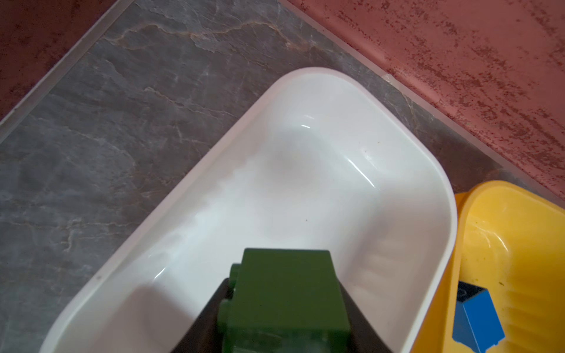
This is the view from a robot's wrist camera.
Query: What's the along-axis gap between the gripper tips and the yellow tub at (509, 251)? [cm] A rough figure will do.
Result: 10
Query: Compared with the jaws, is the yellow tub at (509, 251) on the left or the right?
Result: right
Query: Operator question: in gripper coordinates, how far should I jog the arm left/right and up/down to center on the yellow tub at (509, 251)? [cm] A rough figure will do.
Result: right 26, then down 8
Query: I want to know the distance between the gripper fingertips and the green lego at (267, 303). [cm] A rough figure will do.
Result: 3
